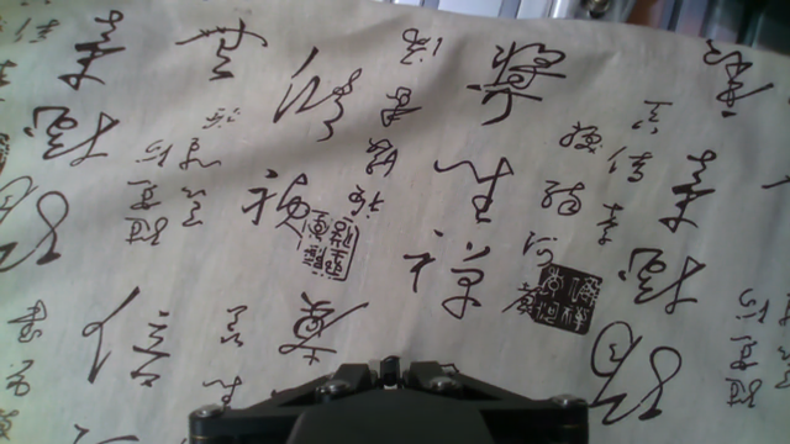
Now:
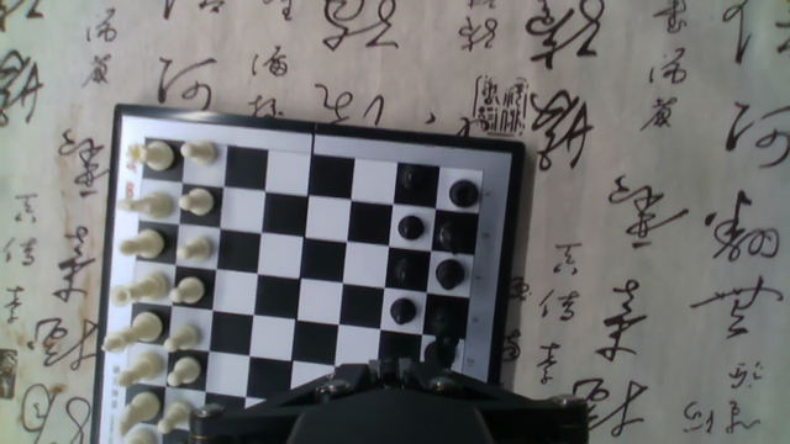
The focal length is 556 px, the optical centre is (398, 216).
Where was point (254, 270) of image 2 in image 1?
out of view
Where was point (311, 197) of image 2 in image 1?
out of view
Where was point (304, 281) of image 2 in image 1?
out of view
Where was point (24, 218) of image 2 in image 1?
out of view
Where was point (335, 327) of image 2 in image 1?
out of view
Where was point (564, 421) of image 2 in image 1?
on the gripper
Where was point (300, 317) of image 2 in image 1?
out of view
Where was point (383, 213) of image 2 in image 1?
out of view
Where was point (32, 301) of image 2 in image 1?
out of view
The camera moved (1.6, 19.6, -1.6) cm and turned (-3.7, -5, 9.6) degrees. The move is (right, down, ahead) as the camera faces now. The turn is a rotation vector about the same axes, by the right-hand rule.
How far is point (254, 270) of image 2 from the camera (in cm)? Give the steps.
Match in image 1: out of view, so can't triangulate
Depth by eye ≈ 30.3 cm
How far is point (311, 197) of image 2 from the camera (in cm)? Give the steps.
Match in image 1: out of view, so can't triangulate
Depth by eye ≈ 29.8 cm
